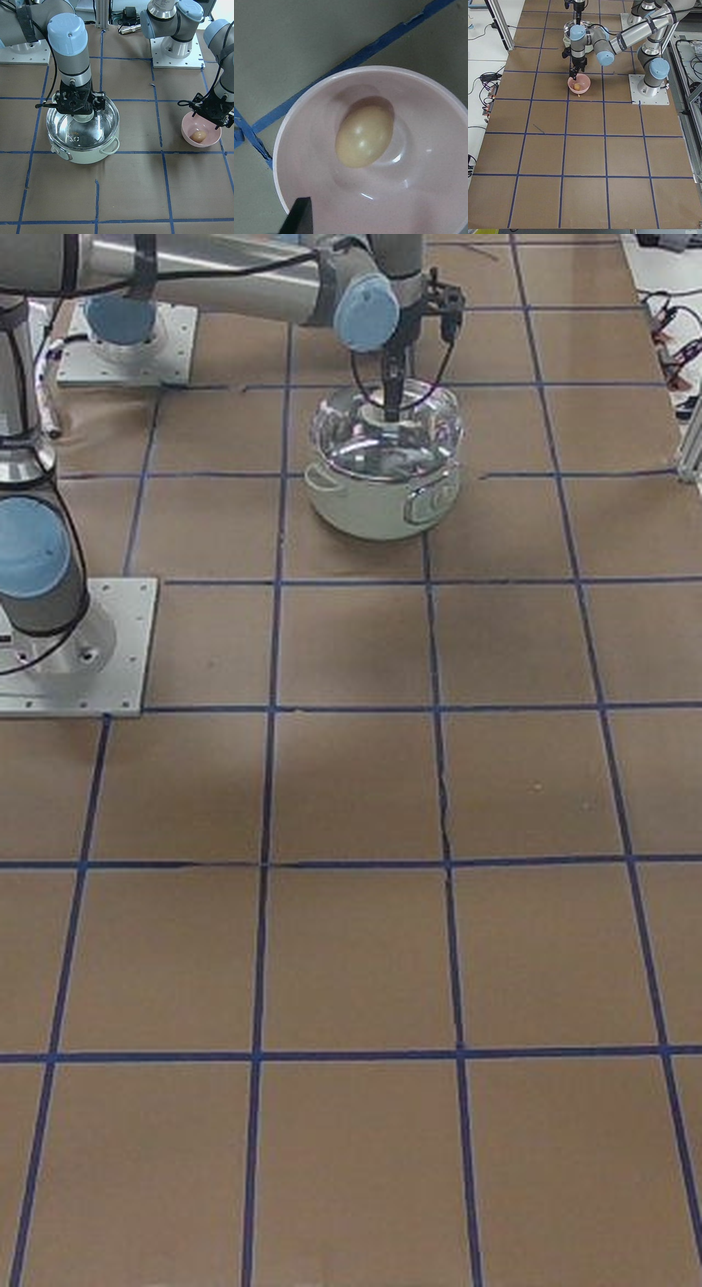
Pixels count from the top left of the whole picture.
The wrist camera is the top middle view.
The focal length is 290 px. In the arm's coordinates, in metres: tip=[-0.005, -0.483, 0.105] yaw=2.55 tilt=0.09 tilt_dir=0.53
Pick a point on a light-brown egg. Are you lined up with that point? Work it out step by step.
Light-brown egg: pixel (364, 136)
Going straight down, the gripper lands at: (388, 144)
Gap right in the picture ≈ -0.019 m
Gap up in the picture ≈ 0.016 m
Picture right, in the arm's axes = (cos(yaw), sin(yaw)) = (cos(2.55), sin(2.55)) = (-0.830, 0.558)
Picture up, in the arm's axes = (-sin(yaw), cos(yaw)) = (-0.558, -0.830)
Move = gap right * picture right + gap up * picture up = -0.019 * (-0.830, 0.558) + 0.016 * (-0.558, -0.830) = (0.007, -0.024) m
Goal = tip + move = (-0.005, -0.483) + (0.007, -0.024) = (0.002, -0.507) m
Length of the move = sqrt(0.007^2 + (-0.024)^2) = 0.025 m
Lined up (within 0.02 m)? 0.025 >= 0.02, so no
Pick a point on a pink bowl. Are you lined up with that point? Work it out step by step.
Pink bowl: pixel (443, 200)
Going straight down, the gripper lands at: (388, 144)
Gap right in the picture ≈ 0.044 m
Gap up in the picture ≈ -0.035 m
Picture right, in the arm's axes = (cos(yaw), sin(yaw)) = (cos(2.55), sin(2.55)) = (-0.830, 0.558)
Picture up, in the arm's axes = (-sin(yaw), cos(yaw)) = (-0.558, -0.830)
Move = gap right * picture right + gap up * picture up = 0.044 * (-0.830, 0.558) + (-0.035) * (-0.558, -0.830) = (-0.017, 0.054) m
Goal = tip + move = (-0.005, -0.483) + (-0.017, 0.054) = (-0.022, -0.429) m
Length of the move = sqrt((-0.017)^2 + 0.054^2) = 0.057 m
Lined up (within 0.02 m)? 0.057 >= 0.02, so no
